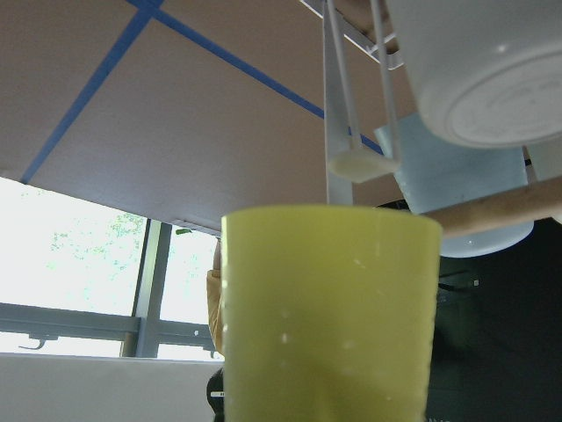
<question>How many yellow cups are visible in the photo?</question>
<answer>There is one yellow cup visible.</answer>
<question>What is the depth value of point (294, 39)? [m]</question>
<answer>0.304 metres</answer>
<question>Of point (3, 15) and the spot located at (362, 163), which sits deeper in the scene?</question>
<answer>Point (3, 15)</answer>
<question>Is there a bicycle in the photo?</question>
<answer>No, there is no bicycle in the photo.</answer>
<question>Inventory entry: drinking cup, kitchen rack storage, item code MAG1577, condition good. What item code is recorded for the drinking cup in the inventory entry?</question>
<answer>The recorded item code is MAG1577.</answer>
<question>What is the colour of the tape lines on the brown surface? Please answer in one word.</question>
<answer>Blue</answer>
